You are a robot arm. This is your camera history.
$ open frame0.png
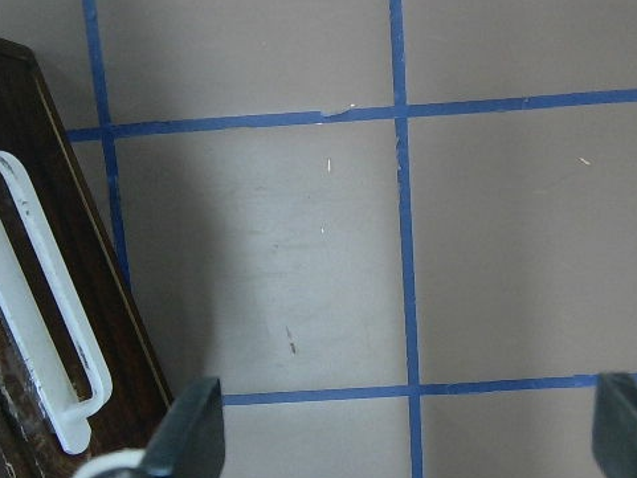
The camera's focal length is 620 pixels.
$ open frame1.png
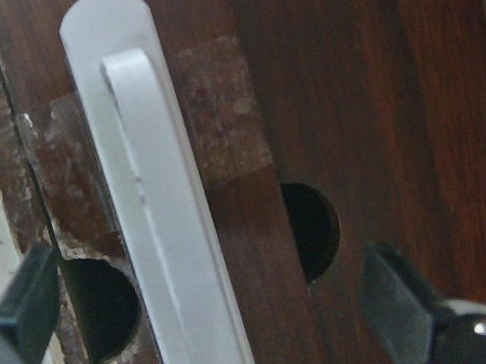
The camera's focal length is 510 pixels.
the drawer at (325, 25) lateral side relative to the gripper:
right
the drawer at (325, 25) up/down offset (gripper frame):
up: 6.7 cm
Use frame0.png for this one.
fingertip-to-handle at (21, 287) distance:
29.4 cm
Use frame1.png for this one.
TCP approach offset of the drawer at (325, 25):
4.3 cm
